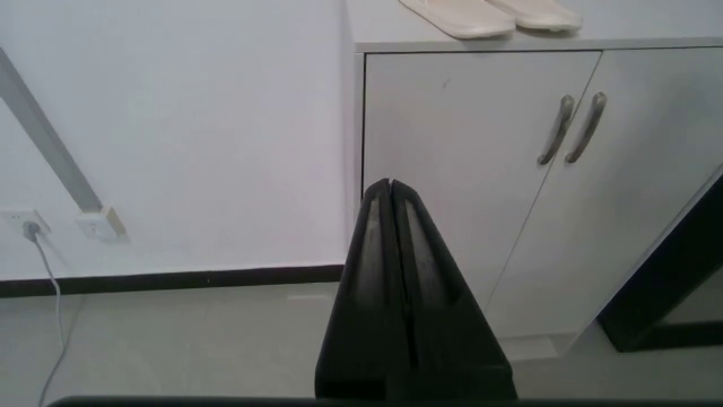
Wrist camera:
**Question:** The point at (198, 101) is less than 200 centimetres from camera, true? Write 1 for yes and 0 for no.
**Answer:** 1

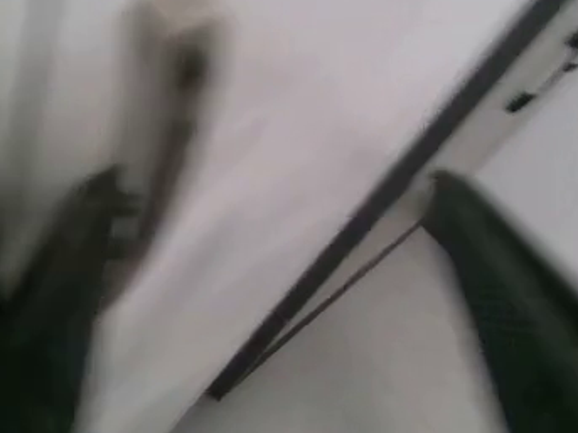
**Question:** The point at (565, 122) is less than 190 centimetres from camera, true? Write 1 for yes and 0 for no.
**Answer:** 1

